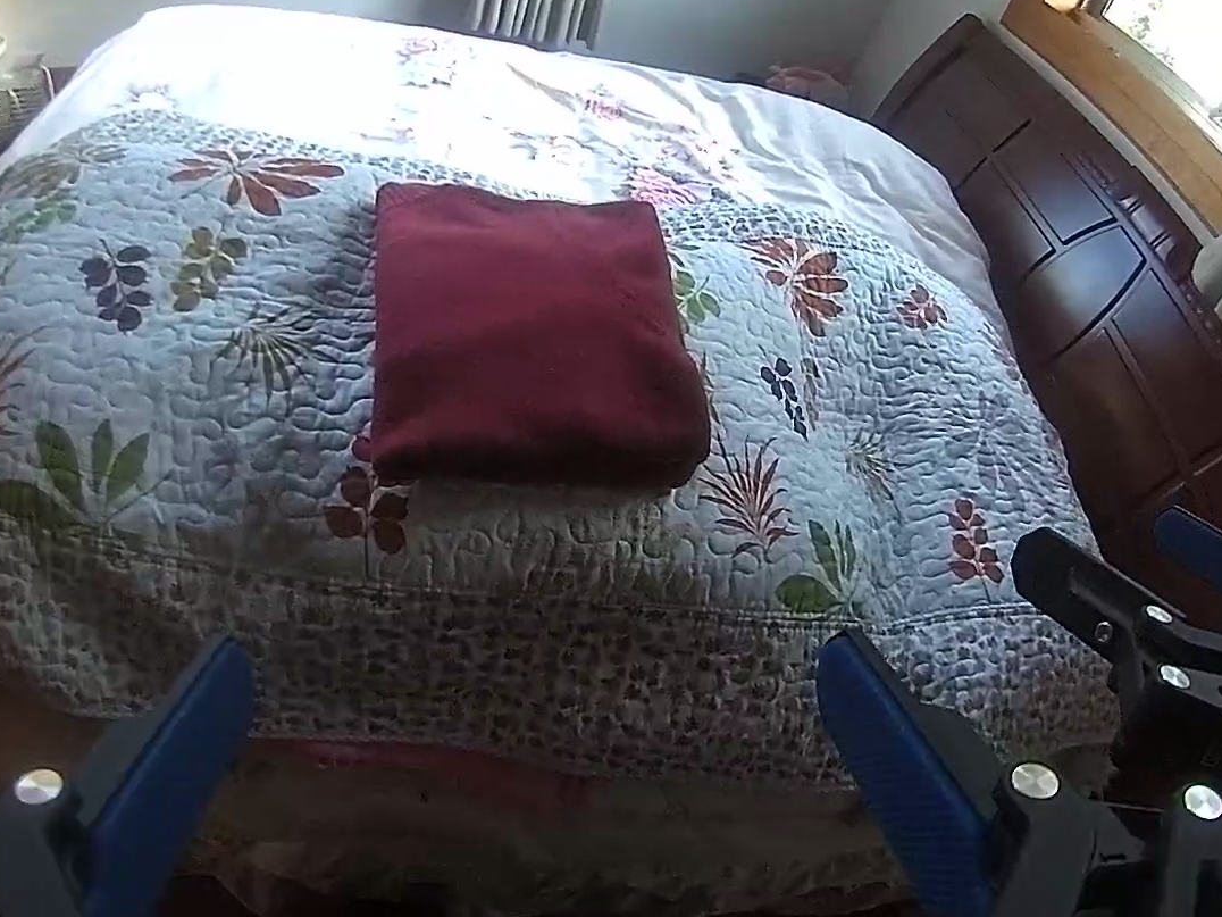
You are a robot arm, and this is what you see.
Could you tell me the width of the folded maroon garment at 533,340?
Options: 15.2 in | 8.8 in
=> 8.8 in
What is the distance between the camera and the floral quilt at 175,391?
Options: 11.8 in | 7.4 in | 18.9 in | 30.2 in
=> 18.9 in
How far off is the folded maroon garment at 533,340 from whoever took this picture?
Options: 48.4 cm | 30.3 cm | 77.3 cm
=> 48.4 cm
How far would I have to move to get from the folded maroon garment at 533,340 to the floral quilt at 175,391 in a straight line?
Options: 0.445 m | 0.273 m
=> 0.273 m
